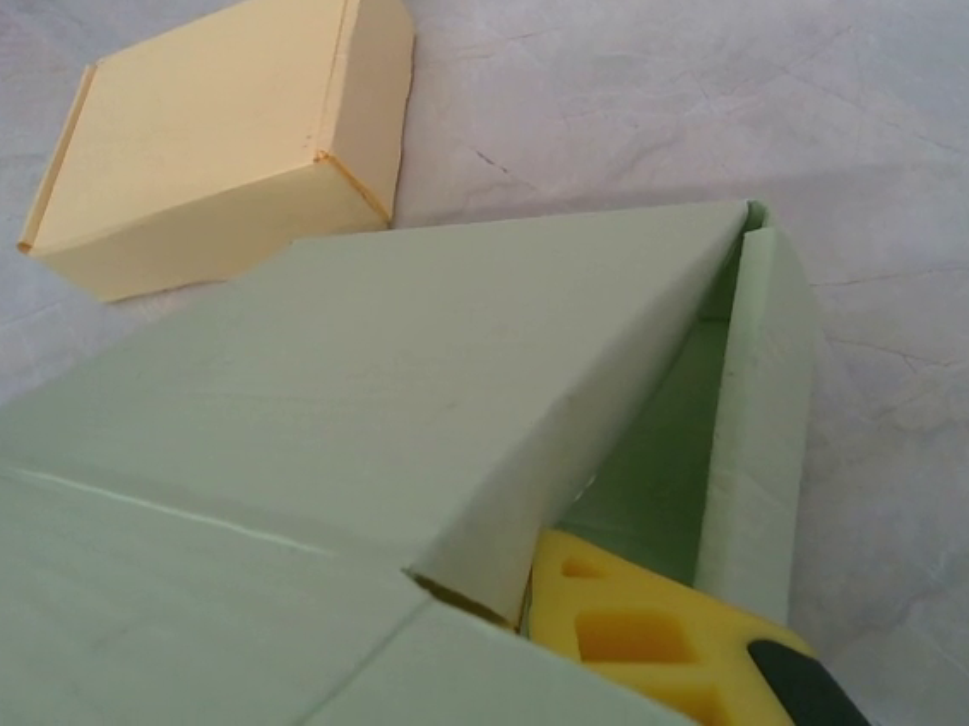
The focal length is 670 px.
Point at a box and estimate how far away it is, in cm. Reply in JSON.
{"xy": [231, 136], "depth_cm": 24.0}
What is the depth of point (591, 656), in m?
0.07
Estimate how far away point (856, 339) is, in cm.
17.0
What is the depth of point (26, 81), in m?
0.43
